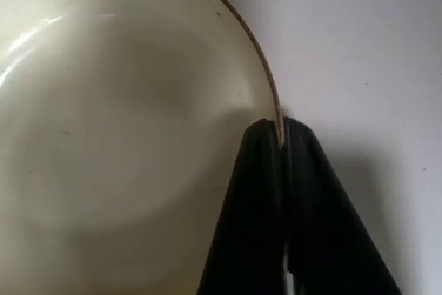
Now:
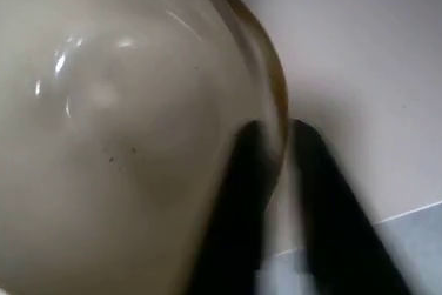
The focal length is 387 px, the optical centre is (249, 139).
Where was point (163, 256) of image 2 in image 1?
out of view
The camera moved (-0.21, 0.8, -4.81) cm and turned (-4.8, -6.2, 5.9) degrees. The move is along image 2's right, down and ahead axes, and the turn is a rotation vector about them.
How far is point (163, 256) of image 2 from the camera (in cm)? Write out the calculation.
Same point in image 1: out of view, so can't triangulate
Estimated depth ≈ 16.4 cm
